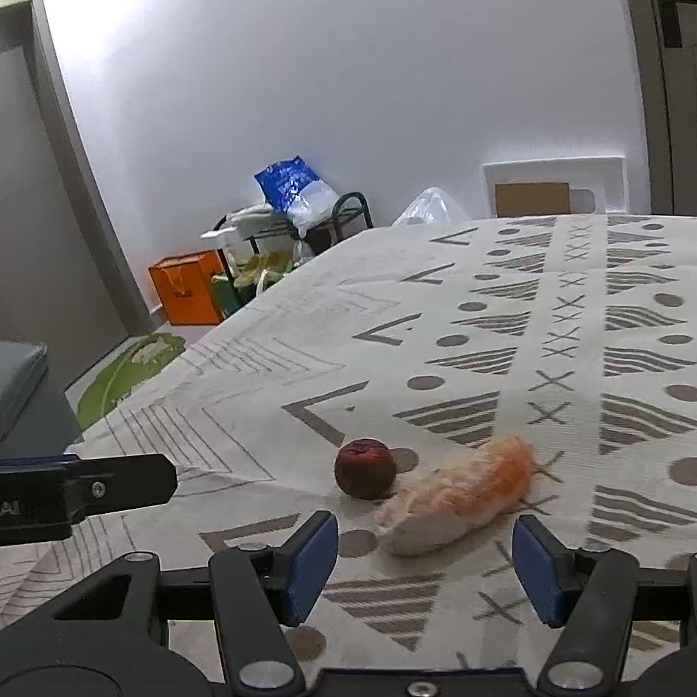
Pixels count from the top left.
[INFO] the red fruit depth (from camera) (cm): 21.1
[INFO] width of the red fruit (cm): 2.6
